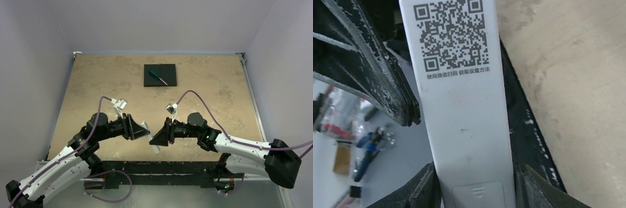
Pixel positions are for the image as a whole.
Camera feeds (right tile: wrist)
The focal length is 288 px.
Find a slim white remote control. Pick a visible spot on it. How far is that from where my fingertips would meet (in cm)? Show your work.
Where the fingertips would meet: at (479, 162), depth ≈ 14.8 cm
Slim white remote control: at (460, 115), depth ≈ 11.9 cm
Ahead = object depth - fingertip depth = 11.9 - 14.8 = -2.9 cm
Right of the fingertips ≈ -0.7 cm
Down from the fingertips ≈ -2.5 cm
Total distance = √(ahead² + right² + down²) = √((-2.9)² + (-0.7)² + (-2.5)²) = 3.9 cm
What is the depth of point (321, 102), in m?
1.444
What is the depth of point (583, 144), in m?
0.300
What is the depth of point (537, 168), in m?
0.333
